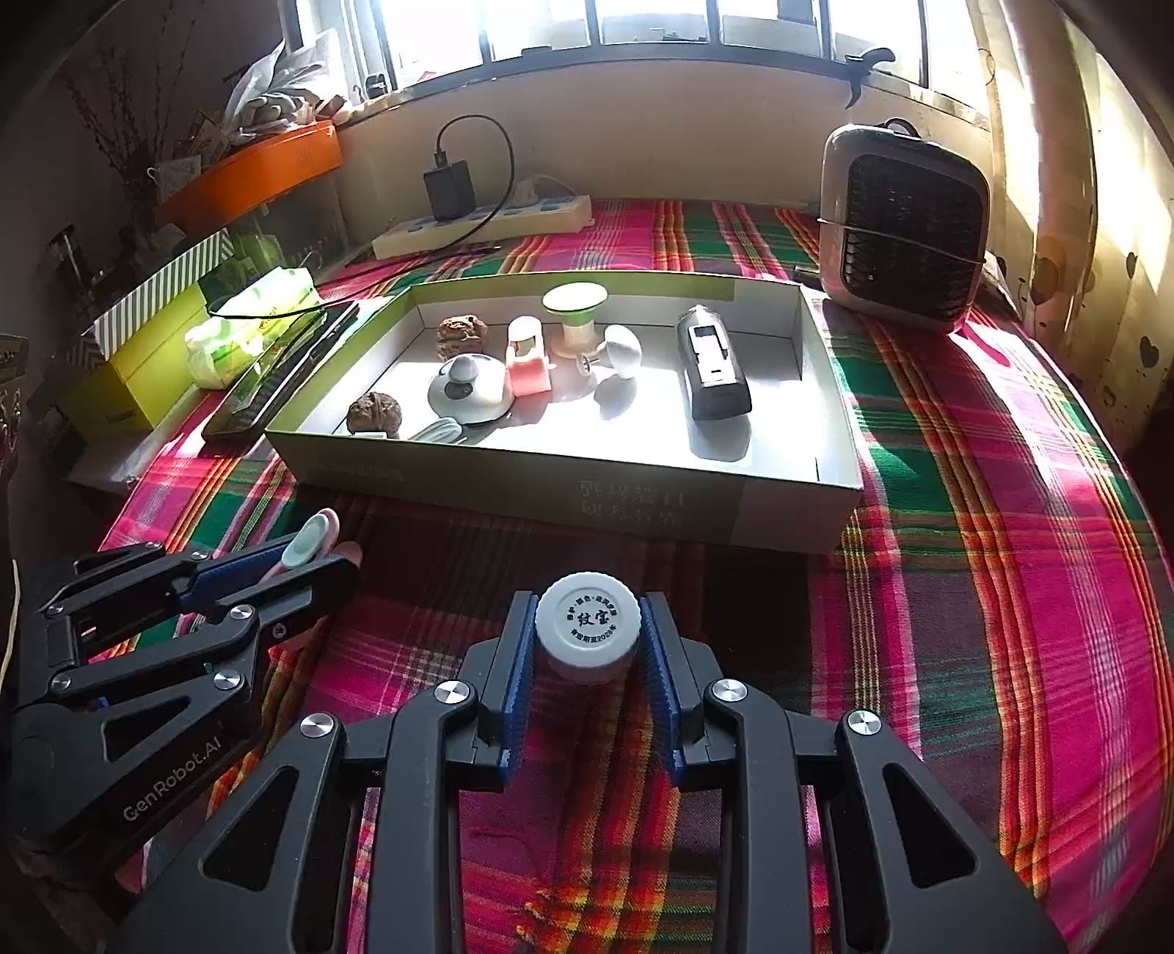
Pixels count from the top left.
Can you see a small white round-capped jar? Return a boolean.
=> True
At what distance from the camera does the small heater appear, in millimetres?
=> 184 millimeters
Where in the image can you see a shallow cardboard box?
=> [558, 492]
